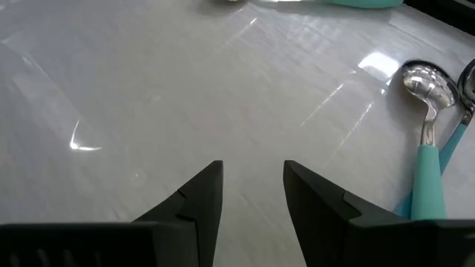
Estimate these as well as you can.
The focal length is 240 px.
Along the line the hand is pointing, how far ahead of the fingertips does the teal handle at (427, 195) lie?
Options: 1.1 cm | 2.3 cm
2.3 cm

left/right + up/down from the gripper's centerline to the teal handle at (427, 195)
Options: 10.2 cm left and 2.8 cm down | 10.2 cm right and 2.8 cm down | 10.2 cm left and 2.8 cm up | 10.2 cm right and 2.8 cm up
10.2 cm right and 2.8 cm down

